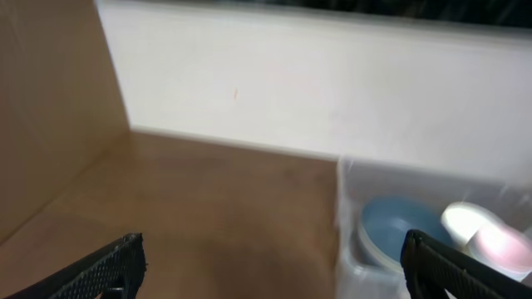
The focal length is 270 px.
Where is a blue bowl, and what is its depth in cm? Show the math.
Location: (394, 214)
Opposite edges: (359, 248), (434, 213)
Apparent size = √((434 − 359)² + (248 − 213)²) = 83 px
Actual size ≈ 16.5 cm
Distance = focal length × actual size ÷ apparent size = 270 × 16.5 ÷ 83 = 53.7 cm
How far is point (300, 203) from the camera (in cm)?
66.6
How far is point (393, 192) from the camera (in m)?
0.609
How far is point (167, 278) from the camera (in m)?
0.490
